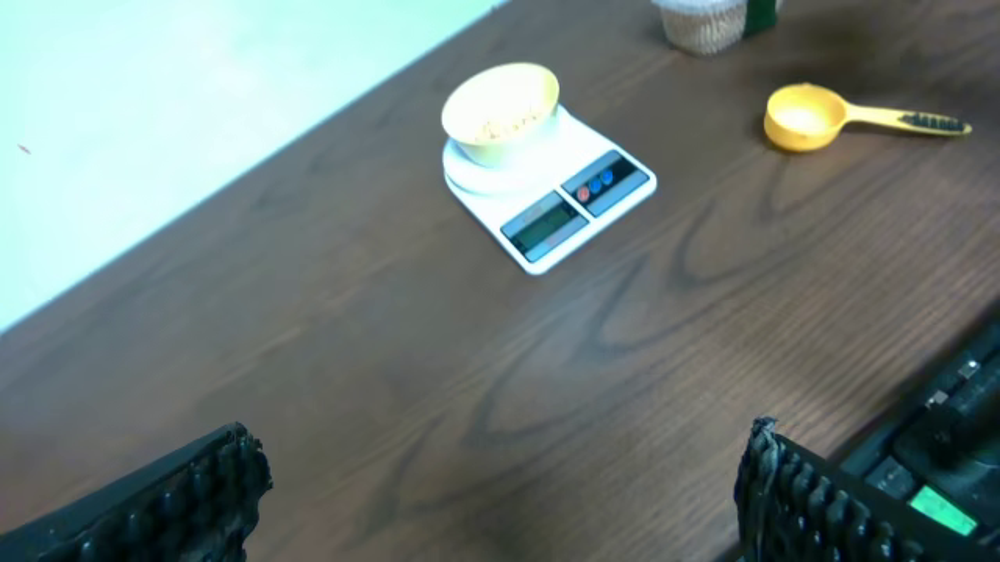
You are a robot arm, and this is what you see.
Query: Euclidean distance, fingertips → the white scale at [547, 200]?
[A] 1845 mm
[B] 871 mm
[C] 411 mm
[D] 3908 mm
Result: [C]
